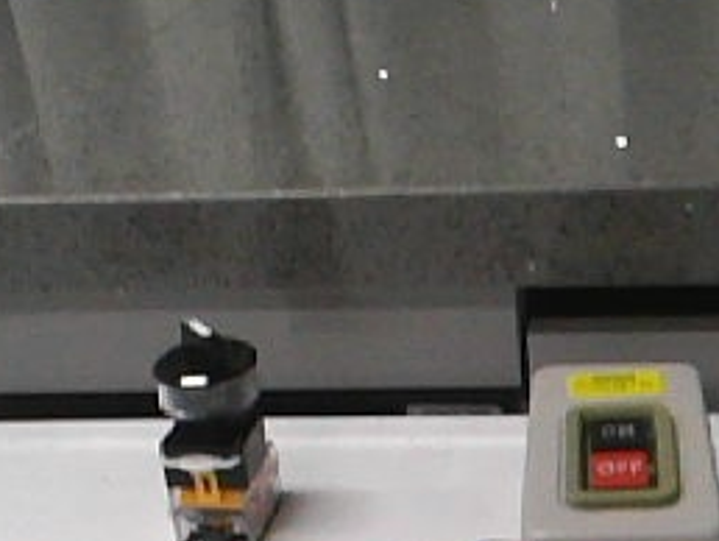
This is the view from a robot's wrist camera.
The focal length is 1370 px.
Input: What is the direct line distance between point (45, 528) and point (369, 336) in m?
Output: 0.140
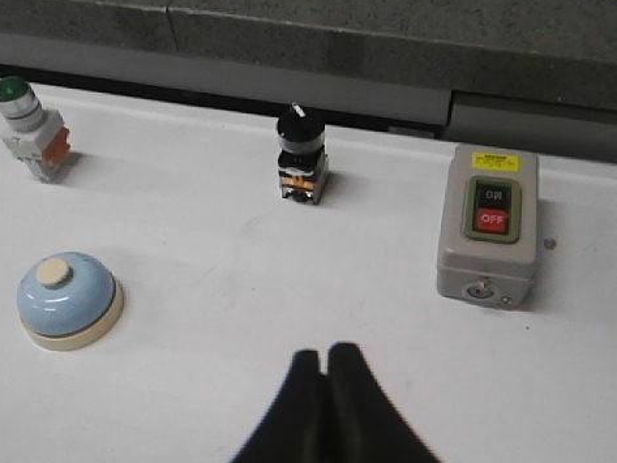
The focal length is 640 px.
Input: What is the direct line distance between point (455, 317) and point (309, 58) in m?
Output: 0.222
